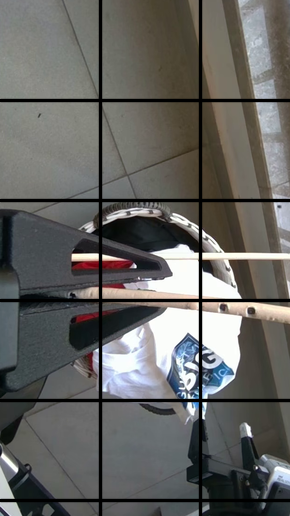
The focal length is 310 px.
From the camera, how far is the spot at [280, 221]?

about 661 mm

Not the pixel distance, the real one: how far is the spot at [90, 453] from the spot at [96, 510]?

about 357 mm

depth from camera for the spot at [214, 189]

about 897 mm

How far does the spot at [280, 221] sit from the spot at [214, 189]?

about 280 mm

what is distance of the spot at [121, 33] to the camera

about 721 mm

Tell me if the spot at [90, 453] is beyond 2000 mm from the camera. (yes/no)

no

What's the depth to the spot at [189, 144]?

about 838 mm

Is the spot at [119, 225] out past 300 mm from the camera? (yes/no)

yes

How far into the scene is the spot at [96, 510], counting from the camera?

about 1300 mm

